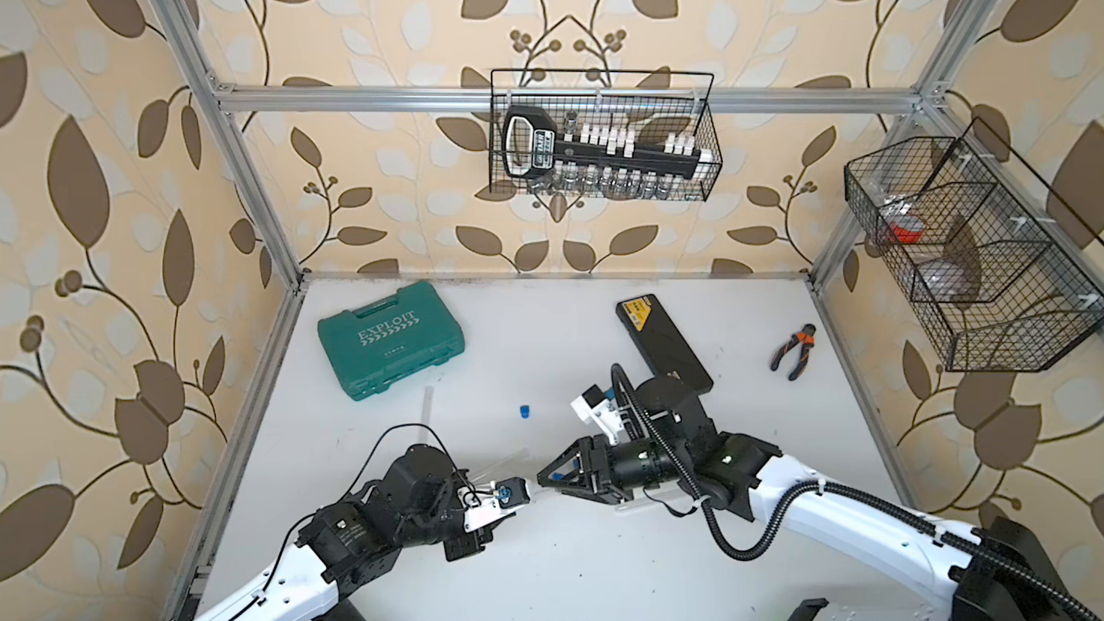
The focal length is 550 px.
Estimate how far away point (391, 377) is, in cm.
101.9
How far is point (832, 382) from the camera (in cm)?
105.7
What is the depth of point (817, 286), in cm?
125.1
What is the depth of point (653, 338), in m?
1.10
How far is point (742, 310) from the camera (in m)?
1.16
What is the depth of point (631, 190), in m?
0.90
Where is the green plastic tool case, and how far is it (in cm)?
(372, 346), 104.8 cm
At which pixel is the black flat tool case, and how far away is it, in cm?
(653, 334), 110.7 cm
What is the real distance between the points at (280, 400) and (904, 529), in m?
0.97
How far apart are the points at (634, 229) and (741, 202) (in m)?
0.22
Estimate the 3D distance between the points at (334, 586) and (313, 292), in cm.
81.3
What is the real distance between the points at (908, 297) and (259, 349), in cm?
115.8
